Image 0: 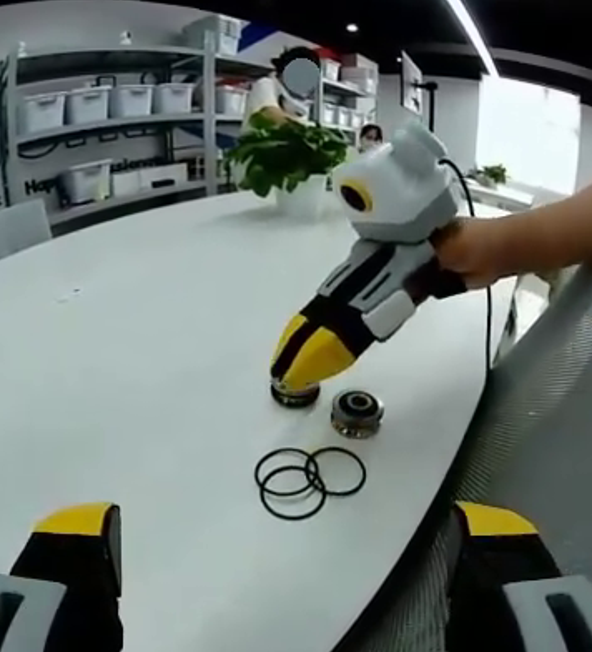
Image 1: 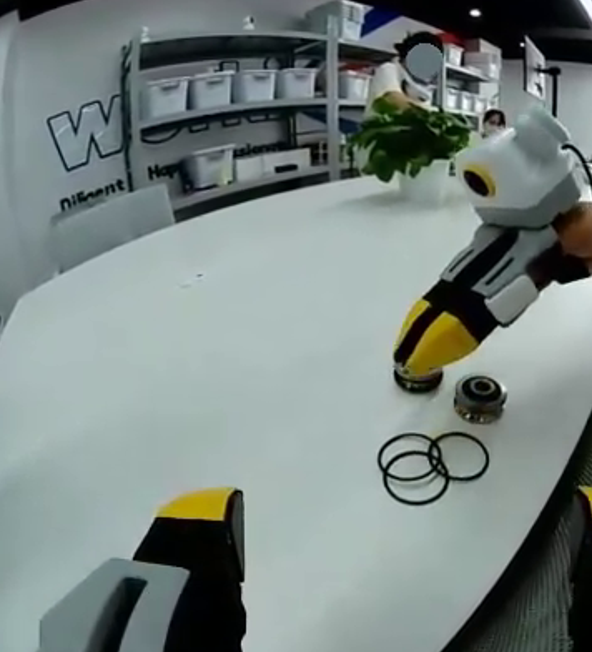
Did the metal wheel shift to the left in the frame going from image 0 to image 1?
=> no
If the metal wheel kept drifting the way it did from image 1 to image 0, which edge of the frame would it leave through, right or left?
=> left
